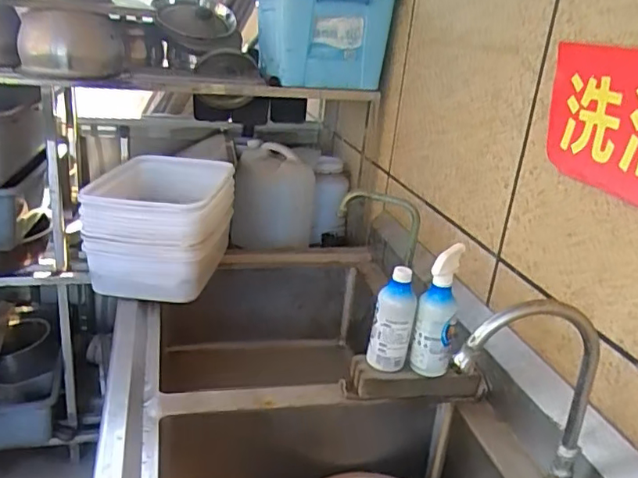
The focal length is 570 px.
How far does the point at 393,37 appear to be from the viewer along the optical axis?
4.995 ft

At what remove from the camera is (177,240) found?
111.9 centimetres

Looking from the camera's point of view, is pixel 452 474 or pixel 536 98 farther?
pixel 452 474

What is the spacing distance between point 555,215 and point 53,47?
108.2 cm

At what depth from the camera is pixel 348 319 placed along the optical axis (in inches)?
59.12

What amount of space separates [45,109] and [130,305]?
59.1 cm

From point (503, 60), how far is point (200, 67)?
88.6 cm

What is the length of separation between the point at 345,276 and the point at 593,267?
0.732 m

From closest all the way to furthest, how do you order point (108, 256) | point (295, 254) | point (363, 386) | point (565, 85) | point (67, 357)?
point (565, 85) → point (363, 386) → point (108, 256) → point (295, 254) → point (67, 357)

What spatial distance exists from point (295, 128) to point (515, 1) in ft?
3.233

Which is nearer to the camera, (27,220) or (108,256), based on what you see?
(108,256)

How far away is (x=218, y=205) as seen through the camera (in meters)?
1.265

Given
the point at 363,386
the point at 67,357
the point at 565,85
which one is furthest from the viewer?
the point at 67,357

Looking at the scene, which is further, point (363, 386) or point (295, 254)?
point (295, 254)

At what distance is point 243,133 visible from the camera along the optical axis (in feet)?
6.544

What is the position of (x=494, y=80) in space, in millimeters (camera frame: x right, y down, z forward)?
(319, -290, 1058)

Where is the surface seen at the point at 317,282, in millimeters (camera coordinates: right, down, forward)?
(-6, 113, 1491)

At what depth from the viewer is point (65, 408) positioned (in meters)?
1.706

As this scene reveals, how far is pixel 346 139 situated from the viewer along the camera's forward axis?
6.363ft

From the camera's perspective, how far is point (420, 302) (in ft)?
3.139

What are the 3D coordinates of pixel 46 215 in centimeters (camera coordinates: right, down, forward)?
(-73.4, -6.2, 151.3)

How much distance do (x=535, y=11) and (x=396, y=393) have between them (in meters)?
0.690

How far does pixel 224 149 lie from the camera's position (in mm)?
1647
